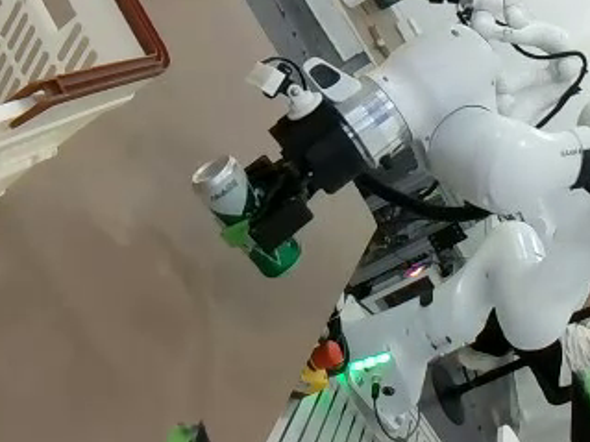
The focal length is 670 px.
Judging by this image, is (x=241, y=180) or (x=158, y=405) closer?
(x=158, y=405)

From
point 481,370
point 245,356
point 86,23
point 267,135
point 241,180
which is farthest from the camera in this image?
point 481,370

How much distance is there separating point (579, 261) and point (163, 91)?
2.220ft

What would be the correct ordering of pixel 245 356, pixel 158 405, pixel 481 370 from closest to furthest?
1. pixel 158 405
2. pixel 245 356
3. pixel 481 370

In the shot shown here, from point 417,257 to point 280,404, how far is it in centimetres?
250.9

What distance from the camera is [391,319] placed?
3.791ft

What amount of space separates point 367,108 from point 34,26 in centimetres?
33.2

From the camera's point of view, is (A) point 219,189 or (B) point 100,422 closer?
(B) point 100,422

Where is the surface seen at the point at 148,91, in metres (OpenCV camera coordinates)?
(-0.182, -0.158, 0.805)

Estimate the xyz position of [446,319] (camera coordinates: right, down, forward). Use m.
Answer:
(0.252, 0.166, 1.092)

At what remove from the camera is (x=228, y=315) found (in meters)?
0.743

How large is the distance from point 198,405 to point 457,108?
395mm

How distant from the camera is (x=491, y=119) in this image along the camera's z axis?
65.1 centimetres

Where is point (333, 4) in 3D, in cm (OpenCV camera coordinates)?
(26.7, -158.4, 472.3)

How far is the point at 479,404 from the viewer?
12.436 feet

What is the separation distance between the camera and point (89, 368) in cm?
53.6

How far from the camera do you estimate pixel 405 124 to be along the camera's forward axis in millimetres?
667

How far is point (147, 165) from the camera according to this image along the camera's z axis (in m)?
0.739

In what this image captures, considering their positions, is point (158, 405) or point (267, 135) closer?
point (158, 405)

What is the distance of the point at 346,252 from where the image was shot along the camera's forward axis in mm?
1106

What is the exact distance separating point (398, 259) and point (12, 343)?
283.5 cm

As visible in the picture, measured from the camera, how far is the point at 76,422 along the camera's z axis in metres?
0.499

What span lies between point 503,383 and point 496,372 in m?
0.767
